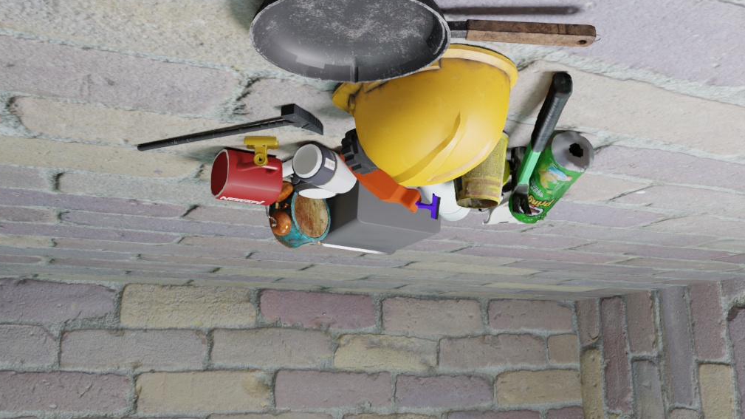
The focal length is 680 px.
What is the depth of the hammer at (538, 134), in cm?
97.6
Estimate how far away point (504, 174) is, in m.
1.204
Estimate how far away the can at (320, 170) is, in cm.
112.9
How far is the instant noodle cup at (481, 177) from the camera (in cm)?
105.9
